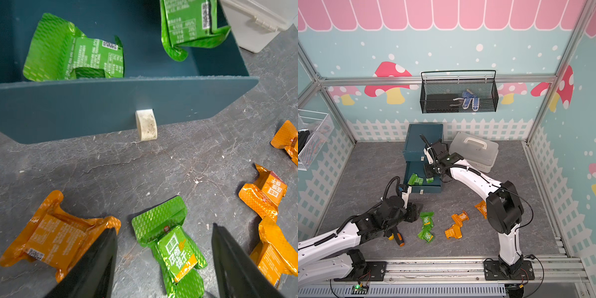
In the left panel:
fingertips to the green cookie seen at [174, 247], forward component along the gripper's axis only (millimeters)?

51 mm

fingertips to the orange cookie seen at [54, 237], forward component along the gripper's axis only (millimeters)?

38 mm

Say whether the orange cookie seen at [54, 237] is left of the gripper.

yes

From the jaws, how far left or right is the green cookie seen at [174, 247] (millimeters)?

right 14 mm

